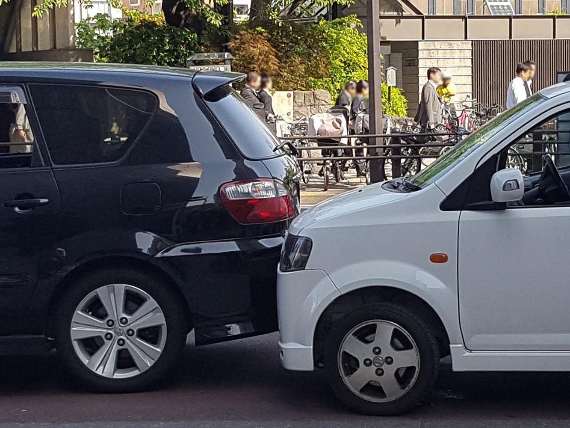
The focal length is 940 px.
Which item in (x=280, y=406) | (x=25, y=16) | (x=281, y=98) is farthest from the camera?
(x=25, y=16)

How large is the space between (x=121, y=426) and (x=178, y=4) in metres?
20.3

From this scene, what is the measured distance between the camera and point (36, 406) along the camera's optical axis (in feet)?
17.5

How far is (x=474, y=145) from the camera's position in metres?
5.08

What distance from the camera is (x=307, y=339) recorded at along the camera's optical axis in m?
4.94

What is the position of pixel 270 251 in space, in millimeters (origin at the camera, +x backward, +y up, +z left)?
(-5369, -214, 86)

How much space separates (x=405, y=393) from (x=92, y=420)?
1671 millimetres

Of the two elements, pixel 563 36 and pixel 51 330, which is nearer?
pixel 51 330

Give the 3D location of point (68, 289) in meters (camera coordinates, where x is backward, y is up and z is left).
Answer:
(-5.36, -0.43, 1.24)

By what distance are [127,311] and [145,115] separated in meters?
1.13

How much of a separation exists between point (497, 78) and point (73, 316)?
31167mm

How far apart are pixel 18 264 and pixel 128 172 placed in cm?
80

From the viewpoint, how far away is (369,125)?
15.4 m

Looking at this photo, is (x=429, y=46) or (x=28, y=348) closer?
(x=28, y=348)

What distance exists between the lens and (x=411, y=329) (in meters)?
4.78

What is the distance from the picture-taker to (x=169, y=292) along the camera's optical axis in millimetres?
5354

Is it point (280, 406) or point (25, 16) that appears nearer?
point (280, 406)

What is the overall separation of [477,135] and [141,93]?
1968mm

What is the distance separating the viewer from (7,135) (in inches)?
214

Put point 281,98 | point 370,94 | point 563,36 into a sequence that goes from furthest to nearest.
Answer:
1. point 563,36
2. point 281,98
3. point 370,94

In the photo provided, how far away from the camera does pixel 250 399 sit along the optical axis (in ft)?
17.7

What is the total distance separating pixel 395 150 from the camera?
1498 centimetres

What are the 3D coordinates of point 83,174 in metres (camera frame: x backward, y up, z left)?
(-5.36, 0.23, 1.15)
